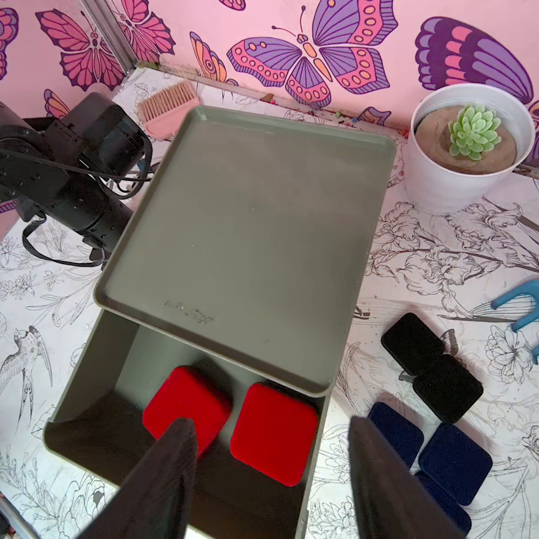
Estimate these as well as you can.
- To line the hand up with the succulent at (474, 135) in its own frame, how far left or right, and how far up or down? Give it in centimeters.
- 22.7 cm to the right and 5.6 cm up
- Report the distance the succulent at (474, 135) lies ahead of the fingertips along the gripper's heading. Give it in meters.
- 0.307 m
